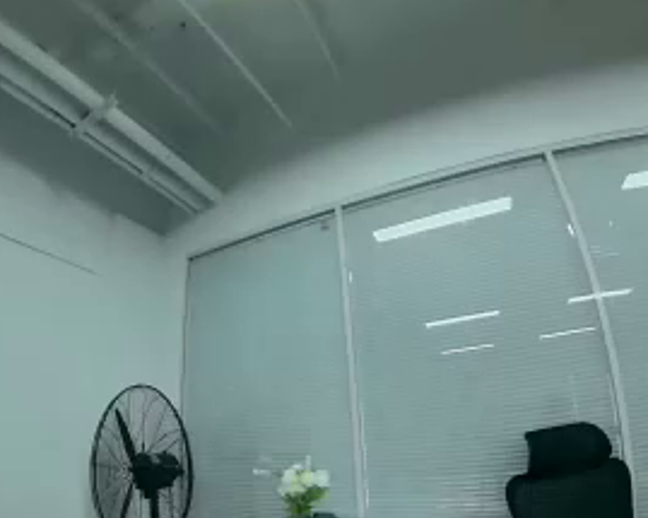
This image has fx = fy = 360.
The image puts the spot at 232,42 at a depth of 2.30m.
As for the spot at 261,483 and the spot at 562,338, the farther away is the spot at 261,483.
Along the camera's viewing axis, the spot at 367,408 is 1.52m out.
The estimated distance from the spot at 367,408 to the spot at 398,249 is 0.78m.
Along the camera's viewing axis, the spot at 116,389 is 1.80m out.
